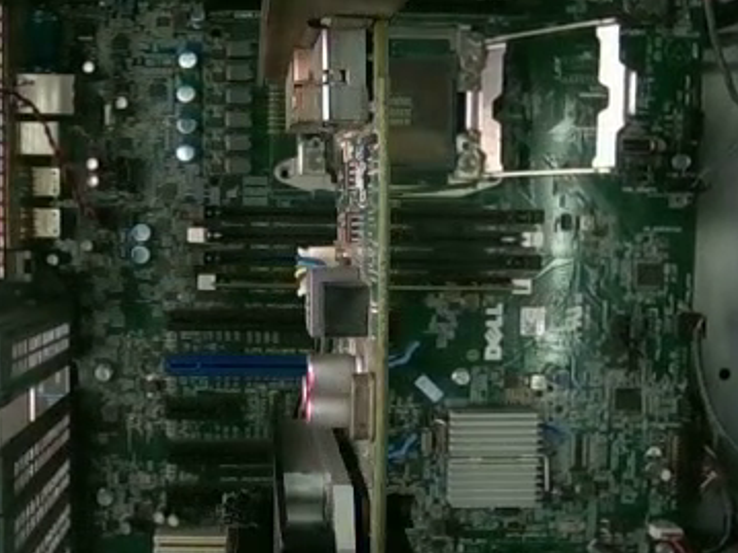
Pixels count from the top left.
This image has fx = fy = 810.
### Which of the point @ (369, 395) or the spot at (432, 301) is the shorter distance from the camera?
the point @ (369, 395)

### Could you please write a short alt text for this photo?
Overhead view of the inside of a computer, with a green circuit board and another board standing edge-on across the middle.

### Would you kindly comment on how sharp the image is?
The image is somewhat soft and grainy, so fine details and small markings are hard to make out.

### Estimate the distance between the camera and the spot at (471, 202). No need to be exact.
~38 centimetres

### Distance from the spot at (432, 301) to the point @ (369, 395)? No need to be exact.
~25 centimetres

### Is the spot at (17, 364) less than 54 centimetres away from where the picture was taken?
yes

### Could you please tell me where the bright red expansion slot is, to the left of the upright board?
That long slot is blue, not red; it's left of the upright board, below the middle.

